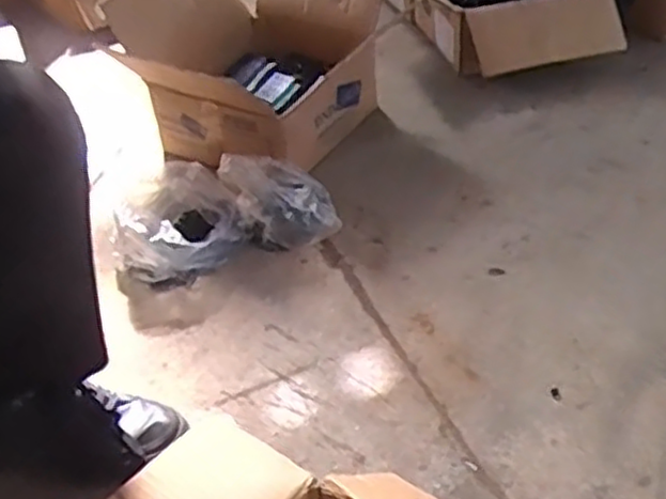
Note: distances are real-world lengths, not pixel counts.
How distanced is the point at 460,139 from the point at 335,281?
0.420 metres

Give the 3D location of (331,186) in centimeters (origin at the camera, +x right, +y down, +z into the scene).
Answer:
(-0.1, -10.2, 126.5)

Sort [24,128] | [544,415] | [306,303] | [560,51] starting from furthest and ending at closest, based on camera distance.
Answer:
[560,51] > [306,303] > [544,415] > [24,128]

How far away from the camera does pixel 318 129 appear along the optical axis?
1281 millimetres

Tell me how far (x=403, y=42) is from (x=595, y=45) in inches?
15.01

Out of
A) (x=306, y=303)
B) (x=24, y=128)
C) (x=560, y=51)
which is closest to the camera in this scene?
(x=24, y=128)

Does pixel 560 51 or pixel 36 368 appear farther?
pixel 560 51

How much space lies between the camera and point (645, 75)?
148.4cm

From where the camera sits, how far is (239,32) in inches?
61.66

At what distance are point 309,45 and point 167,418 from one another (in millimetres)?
809

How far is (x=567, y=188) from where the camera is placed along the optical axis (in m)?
1.223

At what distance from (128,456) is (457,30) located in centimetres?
101.6

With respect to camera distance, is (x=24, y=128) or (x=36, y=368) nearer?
(x=24, y=128)

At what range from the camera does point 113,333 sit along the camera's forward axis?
3.436 ft

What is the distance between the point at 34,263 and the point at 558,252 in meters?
0.690

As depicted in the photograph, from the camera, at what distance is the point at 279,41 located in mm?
1492

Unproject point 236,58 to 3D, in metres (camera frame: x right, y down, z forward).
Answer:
(-0.192, -0.385, 1.586)

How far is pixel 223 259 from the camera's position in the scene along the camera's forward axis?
3.772 feet

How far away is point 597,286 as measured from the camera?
1.042 metres

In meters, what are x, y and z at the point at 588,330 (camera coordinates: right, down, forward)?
(0.329, 0.105, 0.987)

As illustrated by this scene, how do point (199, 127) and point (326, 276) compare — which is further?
point (199, 127)

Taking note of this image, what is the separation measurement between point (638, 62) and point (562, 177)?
17.21 inches

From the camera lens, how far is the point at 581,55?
149.3 centimetres
